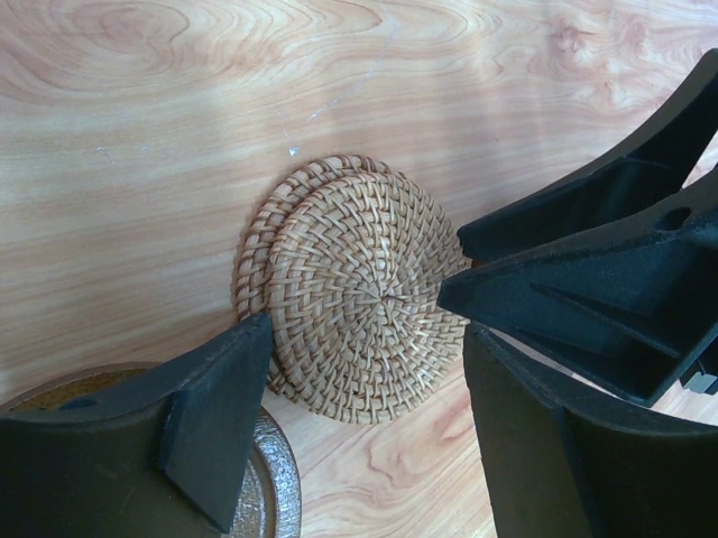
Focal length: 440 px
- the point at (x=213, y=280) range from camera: 0.148 m
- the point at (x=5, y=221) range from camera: 0.116 m
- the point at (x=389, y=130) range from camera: 0.197 m
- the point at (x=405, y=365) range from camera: 0.182 m
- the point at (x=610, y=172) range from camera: 0.167 m
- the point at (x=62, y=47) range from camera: 0.124 m
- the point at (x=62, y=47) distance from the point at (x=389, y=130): 0.122 m
